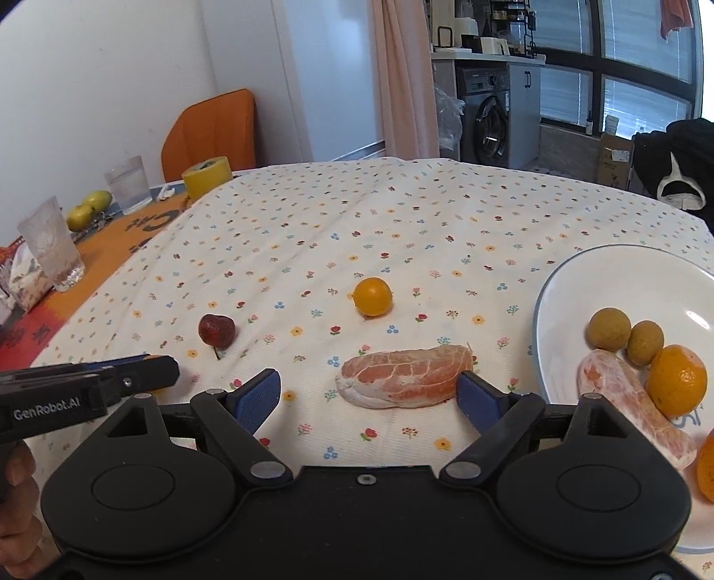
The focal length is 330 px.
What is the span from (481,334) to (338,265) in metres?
0.13

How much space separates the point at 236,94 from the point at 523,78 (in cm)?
181.6

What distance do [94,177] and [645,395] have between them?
1.41 m

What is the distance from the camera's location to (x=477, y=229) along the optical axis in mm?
287

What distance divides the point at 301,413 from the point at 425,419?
66 mm

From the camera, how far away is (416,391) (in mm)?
154

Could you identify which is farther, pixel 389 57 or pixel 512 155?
pixel 512 155

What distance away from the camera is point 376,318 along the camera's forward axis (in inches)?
8.61

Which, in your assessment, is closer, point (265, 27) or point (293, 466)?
point (293, 466)

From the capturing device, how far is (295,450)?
0.15 meters

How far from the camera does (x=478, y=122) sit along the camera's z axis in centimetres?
146.1

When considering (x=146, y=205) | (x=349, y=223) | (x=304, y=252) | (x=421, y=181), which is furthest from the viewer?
(x=146, y=205)

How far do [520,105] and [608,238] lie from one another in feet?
6.83

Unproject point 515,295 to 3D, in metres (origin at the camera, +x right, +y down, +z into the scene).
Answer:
(0.101, 0.000, 0.212)

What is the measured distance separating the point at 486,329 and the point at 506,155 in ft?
6.65

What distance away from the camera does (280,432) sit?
16.1cm

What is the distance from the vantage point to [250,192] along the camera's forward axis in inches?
16.95

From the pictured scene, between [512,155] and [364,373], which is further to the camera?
[512,155]

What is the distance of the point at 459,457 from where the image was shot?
61 mm

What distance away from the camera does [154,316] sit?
24.9 centimetres

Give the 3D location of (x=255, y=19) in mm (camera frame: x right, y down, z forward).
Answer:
(-342, -839, 704)

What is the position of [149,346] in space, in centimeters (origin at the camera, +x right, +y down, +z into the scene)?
(-17.5, 4.1, 22.3)

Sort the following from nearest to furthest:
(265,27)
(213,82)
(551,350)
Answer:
(551,350) → (265,27) → (213,82)
